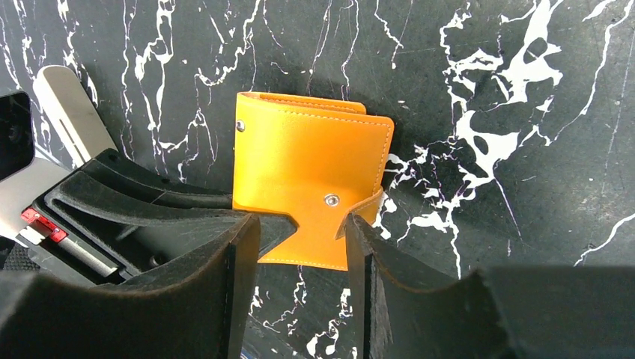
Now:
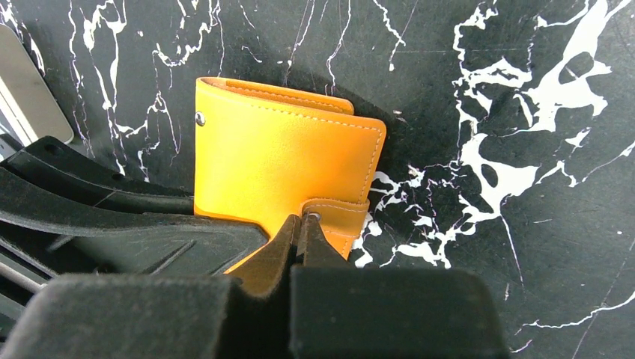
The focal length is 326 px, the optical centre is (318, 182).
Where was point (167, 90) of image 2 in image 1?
[206, 106]
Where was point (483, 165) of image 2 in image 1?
[475, 137]
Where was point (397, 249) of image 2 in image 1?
[411, 222]
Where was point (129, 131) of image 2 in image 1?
[171, 146]
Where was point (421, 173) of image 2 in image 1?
[425, 151]
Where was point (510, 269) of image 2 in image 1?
[508, 226]
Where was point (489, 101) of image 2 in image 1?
[473, 83]
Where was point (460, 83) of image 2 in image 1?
[448, 72]
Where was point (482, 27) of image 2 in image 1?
[461, 27]
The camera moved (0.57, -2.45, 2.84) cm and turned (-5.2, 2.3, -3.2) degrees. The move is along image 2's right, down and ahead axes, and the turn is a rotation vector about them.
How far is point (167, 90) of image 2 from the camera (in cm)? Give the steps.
Match in image 1: (206, 106)
Lens distortion: small
With the camera's turn undone = (206, 106) rotated by (5.2, -2.3, 3.2) degrees = (193, 66)
Shift in x = 193 - 167 = 26 px
Pixels from centre = 193 - 318 = -125 px
Depth = (focal length × move right - pixels from centre × move ahead) / shift = (326 × 0.57 - (-125) × 2.84) / 26 = (185.82 - (-355)) / 26 = 540.82 / 26 = 20.8 cm
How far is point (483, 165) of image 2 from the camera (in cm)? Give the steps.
Match in image 1: (475, 137)
Lens distortion: small
With the camera's turn undone = (475, 137) rotated by (5.2, -2.3, 3.2) degrees = (465, 116)
Shift in y = 116 - 165 = -49 px
Pixels from centre = 116 - 182 = -66 px
Depth = (focal length × move down - pixels from centre × move ahead) / shift = (326 × (-2.45) - (-66) × 2.84) / (-49) = (-798.7 - (-187.44)) / (-49) = -611.26 / (-49) = 12.5 cm
